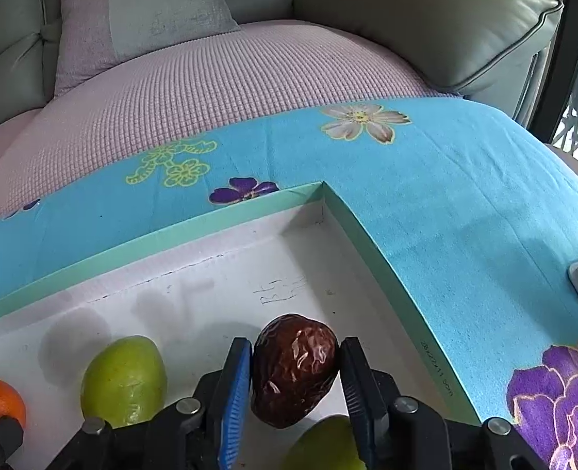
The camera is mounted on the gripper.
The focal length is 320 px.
Am I right that the spot at pixel (197, 91) is closer to the camera than the spot at pixel (444, 155), or not? (Y/N)
Answer: N
Estimate depth: the spot at pixel (154, 425). Give it in cm. Answer in a sentence.
Answer: In camera coordinates, the spot at pixel (154, 425) has a depth of 6.4 cm.
The spot at pixel (321, 396) closer than 9 cm to the lens? (Y/N)
Answer: N
For this photo, is the spot at pixel (121, 353) or the spot at pixel (403, 3) closer to the camera? Answer in a sentence.
Answer: Of the spot at pixel (121, 353) and the spot at pixel (403, 3), the lower depth value goes to the spot at pixel (121, 353).
Camera distance of the spot at pixel (504, 69)? Give it in cm. Answer in a sentence.
Answer: The estimated depth of the spot at pixel (504, 69) from the camera is 33.0 cm.
Measure the spot at pixel (504, 69) to the spot at pixel (444, 155), straight line. Give it in cm. Answer in a sentence.
Answer: The distance of the spot at pixel (504, 69) from the spot at pixel (444, 155) is about 27.3 cm.
Please give distance of the spot at pixel (403, 3) from the spot at pixel (121, 353). Give it in cm. Answer in a sentence.
Answer: distance from the spot at pixel (403, 3) to the spot at pixel (121, 353) is roughly 54.8 cm
